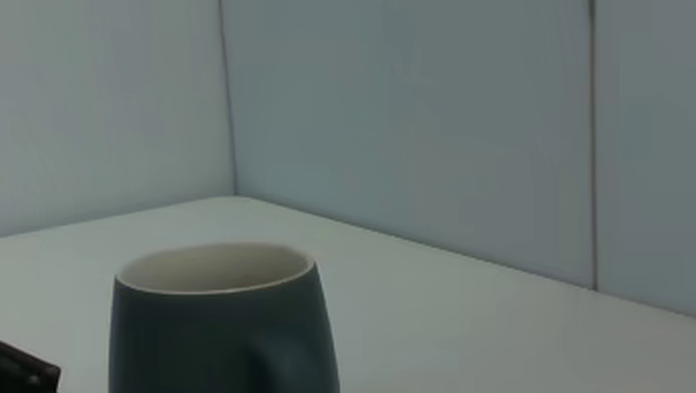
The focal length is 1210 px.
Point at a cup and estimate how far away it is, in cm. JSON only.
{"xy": [220, 373], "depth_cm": 44.2}
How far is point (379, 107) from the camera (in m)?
0.846
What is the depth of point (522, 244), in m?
0.742
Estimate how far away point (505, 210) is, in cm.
75.0
